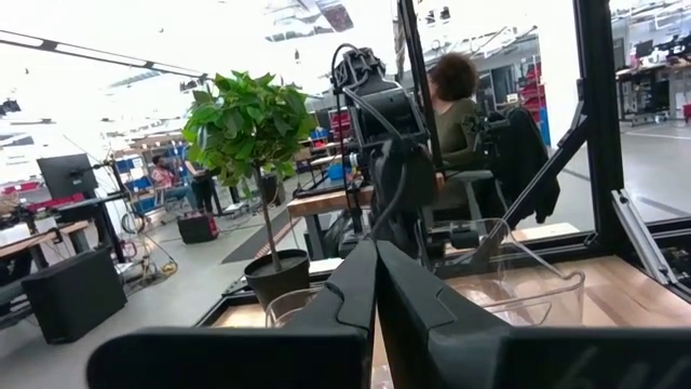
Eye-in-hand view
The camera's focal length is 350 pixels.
Estimate how far pixel (108, 231) lies from pixel (163, 62) in the physical scene.
A) 0.27 m
B) 1.12 m
C) 2.29 m
D) 0.55 m
Answer:
C
the depth at pixel (108, 231)?
A) 13.06 m
B) 5.63 m
C) 8.58 m
D) 3.70 m
Answer:
D
Which is closer: pixel (27, 282), pixel (297, 303)?
A) pixel (27, 282)
B) pixel (297, 303)
Answer:
B
